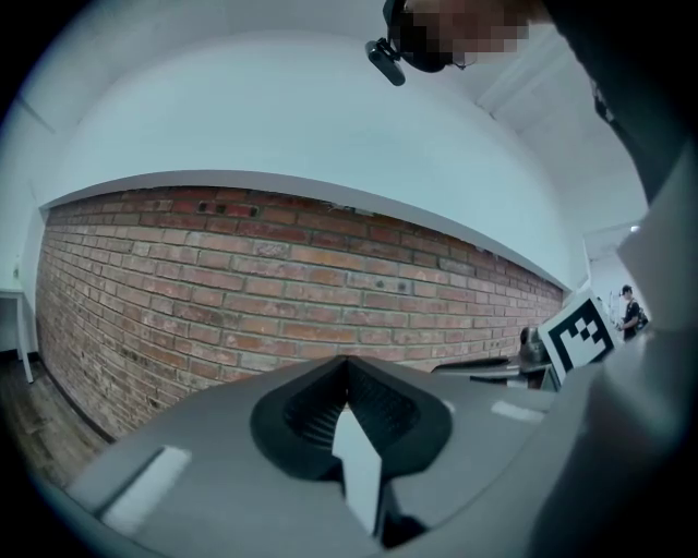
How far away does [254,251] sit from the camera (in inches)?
17.80

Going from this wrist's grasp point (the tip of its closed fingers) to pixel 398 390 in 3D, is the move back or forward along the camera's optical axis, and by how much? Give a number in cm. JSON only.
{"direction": "back", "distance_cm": 4.9}

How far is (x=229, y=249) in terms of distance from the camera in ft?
1.426

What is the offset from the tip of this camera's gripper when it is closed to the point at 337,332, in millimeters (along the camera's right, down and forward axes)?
(-40, 117, 374)

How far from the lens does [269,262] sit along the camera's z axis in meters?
0.460

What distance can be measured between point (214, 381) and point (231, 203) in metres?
0.577

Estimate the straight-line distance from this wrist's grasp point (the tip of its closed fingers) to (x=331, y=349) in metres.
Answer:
0.406

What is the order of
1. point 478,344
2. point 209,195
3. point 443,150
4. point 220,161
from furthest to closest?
point 478,344
point 443,150
point 209,195
point 220,161

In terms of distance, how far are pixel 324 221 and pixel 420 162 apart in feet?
1.239

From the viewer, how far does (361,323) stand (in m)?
0.504

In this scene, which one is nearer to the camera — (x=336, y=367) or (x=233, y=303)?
(x=336, y=367)

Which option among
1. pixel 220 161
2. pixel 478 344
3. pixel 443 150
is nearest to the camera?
pixel 220 161

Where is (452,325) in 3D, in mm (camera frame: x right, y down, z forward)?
(418, 195, 585)

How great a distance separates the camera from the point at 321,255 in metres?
0.496

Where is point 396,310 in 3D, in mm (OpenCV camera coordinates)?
(162, 111, 535)

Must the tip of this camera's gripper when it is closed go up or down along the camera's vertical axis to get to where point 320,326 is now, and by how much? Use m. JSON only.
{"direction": "down", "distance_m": 0.094}

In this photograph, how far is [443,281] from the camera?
59.2 centimetres

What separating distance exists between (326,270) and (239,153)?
418mm

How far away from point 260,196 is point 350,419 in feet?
2.536

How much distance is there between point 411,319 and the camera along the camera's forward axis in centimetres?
54.5

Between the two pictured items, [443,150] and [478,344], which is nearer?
[443,150]

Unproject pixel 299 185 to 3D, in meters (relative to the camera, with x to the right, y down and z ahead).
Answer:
(-0.130, -0.245, 0.398)

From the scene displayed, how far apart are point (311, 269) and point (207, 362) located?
444 mm

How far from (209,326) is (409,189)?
72.1cm

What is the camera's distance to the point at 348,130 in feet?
1.333

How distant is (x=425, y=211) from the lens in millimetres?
448

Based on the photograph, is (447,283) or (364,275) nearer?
(364,275)
